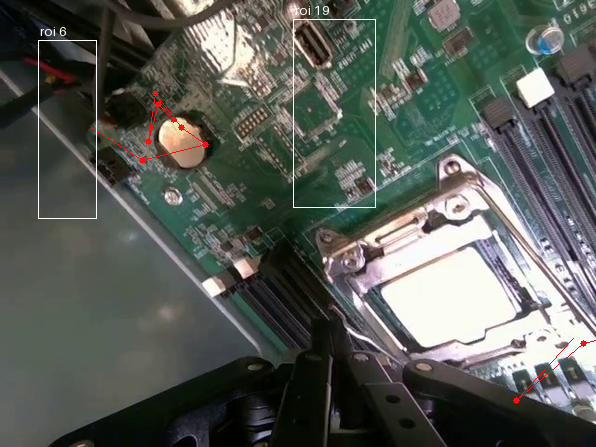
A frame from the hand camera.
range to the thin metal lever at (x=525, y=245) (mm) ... 134
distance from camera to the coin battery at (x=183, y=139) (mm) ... 142
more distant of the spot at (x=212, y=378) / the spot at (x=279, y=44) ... spot at (x=279, y=44)
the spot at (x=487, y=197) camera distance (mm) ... 127
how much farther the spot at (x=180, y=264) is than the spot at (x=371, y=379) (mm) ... 76
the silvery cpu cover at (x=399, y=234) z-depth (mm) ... 139
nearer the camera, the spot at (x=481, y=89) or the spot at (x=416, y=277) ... spot at (x=481, y=89)
